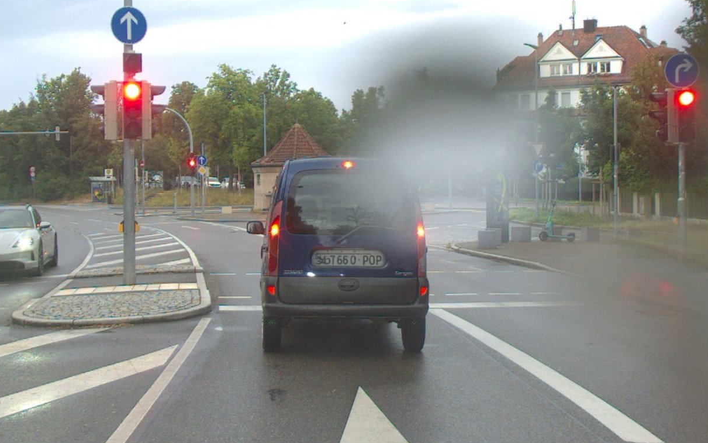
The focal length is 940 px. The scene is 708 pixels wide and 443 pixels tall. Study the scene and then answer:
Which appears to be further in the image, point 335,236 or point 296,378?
point 335,236

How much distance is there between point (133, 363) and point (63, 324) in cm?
274

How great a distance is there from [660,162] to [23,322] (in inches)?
1498

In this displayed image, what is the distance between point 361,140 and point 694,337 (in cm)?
6864

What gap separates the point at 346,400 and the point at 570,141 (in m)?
43.4

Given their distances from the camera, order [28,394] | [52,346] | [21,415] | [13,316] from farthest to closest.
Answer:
[13,316], [52,346], [28,394], [21,415]

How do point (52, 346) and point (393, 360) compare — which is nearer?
point (393, 360)

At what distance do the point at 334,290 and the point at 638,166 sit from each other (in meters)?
40.6

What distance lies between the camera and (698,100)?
40746mm

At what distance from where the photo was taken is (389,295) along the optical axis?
877cm

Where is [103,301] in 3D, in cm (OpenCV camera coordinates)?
(-337, 102, 1269)

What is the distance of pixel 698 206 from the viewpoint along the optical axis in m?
43.4

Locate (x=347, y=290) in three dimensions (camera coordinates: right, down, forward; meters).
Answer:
(-0.06, 0.60, 8.66)

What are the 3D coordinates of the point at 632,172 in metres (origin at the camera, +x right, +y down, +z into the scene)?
(14.68, -2.44, 49.69)

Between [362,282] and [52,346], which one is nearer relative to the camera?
[362,282]

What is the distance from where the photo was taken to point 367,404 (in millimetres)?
8649

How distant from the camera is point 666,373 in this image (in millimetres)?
8294

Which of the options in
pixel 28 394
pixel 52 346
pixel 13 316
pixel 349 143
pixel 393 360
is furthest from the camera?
pixel 349 143

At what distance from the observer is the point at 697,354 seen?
30.6ft

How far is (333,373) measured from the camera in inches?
326

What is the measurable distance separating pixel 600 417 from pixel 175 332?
5399mm

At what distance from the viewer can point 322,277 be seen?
28.8ft

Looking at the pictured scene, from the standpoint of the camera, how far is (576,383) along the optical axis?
25.8 ft
